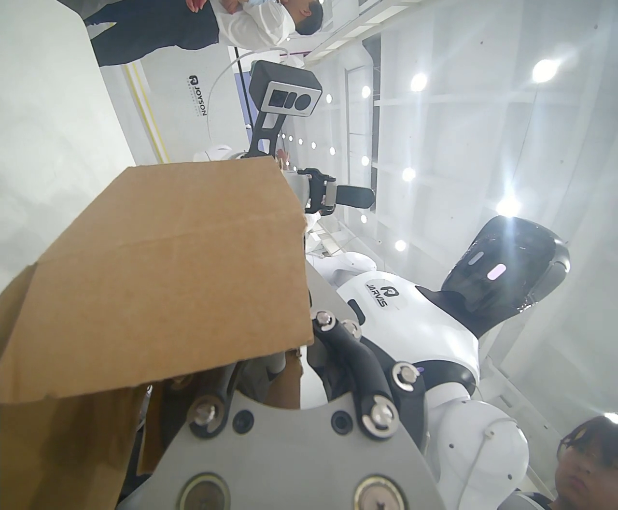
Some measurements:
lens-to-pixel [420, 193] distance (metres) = 4.7
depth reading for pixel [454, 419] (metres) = 0.3
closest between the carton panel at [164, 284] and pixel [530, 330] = carton panel at [164, 284]
